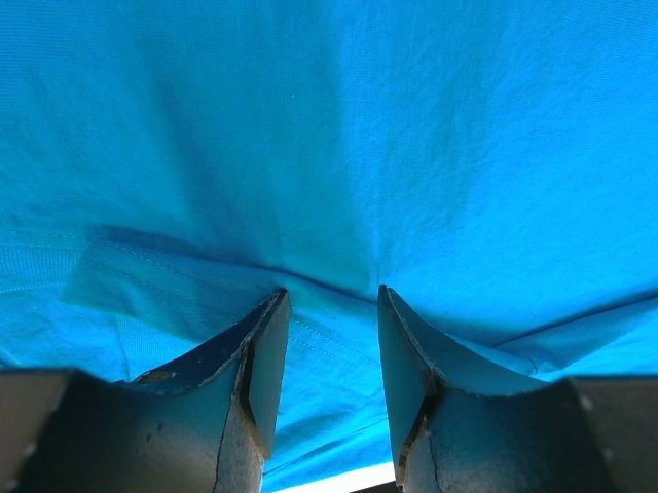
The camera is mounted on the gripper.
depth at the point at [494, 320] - 18.9 cm
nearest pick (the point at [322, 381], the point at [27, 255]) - the point at [27, 255]
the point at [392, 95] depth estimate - 11.0 cm
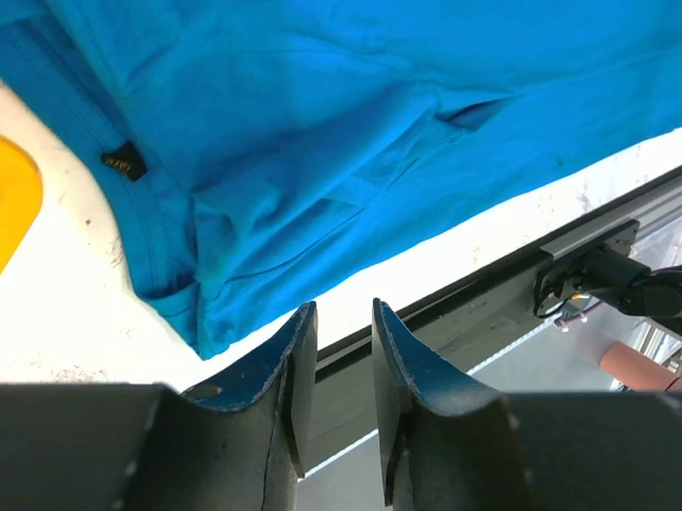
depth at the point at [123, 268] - 23.6 cm
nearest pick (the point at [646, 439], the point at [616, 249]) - the point at [646, 439]
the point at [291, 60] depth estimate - 22.5 cm
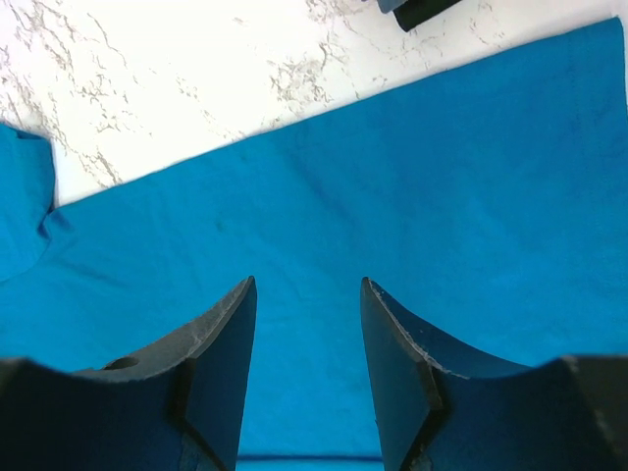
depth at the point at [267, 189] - 25.6 cm
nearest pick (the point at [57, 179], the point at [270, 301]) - the point at [270, 301]
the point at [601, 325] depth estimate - 20.7 cm
